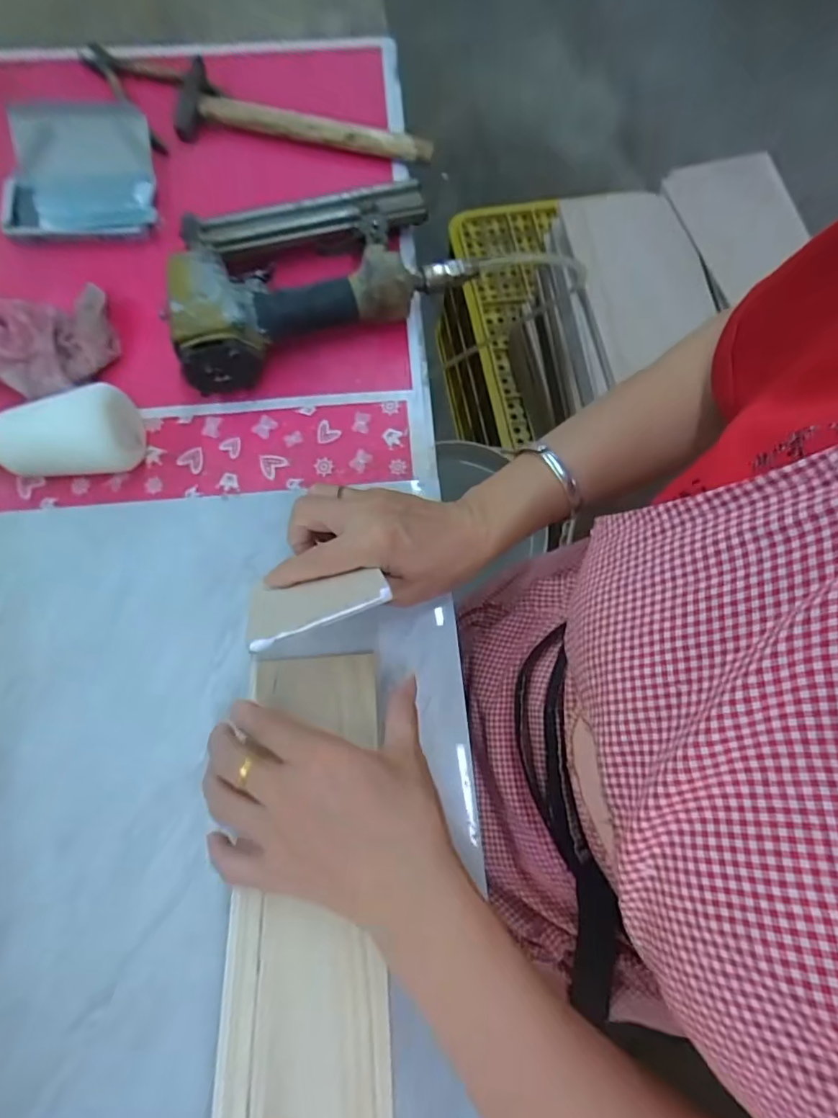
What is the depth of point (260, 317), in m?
0.424
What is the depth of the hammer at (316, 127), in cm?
52.0
